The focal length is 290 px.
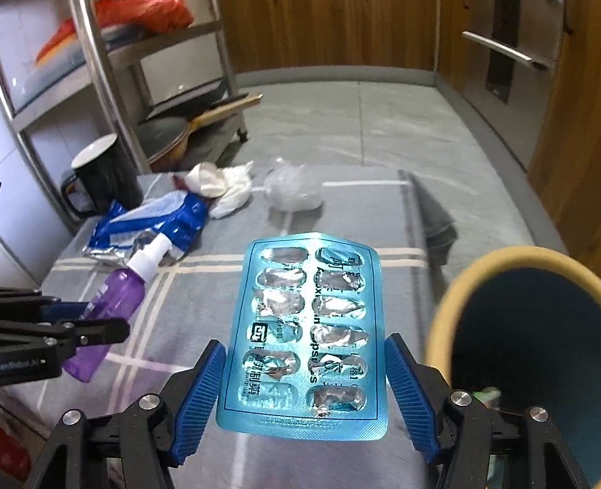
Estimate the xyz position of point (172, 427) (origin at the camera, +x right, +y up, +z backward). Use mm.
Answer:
(-36, -50, -63)

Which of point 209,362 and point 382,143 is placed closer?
point 209,362

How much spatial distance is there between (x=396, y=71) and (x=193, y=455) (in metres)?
1.752

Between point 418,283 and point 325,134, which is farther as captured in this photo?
point 325,134

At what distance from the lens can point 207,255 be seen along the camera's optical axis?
1.018 feet

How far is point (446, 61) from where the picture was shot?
1095 millimetres

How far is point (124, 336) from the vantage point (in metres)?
0.164

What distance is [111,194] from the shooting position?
0.352 m

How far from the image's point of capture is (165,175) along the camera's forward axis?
445 mm

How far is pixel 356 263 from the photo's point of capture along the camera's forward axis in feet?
0.456

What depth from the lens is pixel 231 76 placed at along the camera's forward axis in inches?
32.67

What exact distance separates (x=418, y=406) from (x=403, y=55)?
1.710 metres

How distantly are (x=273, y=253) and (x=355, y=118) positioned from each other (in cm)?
107.5

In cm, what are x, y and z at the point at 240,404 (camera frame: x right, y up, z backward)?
(-2.4, -6.2, -10.0)

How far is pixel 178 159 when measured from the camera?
623 millimetres

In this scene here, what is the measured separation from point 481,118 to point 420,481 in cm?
109.9

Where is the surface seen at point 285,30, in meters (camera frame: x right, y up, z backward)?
(-0.088, 1.178, -1.274)

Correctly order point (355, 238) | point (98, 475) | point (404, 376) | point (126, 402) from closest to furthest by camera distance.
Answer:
point (98, 475) → point (404, 376) → point (126, 402) → point (355, 238)

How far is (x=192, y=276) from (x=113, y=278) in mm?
119

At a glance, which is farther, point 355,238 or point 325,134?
point 325,134

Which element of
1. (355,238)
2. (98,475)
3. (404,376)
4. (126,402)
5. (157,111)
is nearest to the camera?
(98,475)

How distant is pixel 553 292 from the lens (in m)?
0.218

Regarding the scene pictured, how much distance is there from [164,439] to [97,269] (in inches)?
13.72
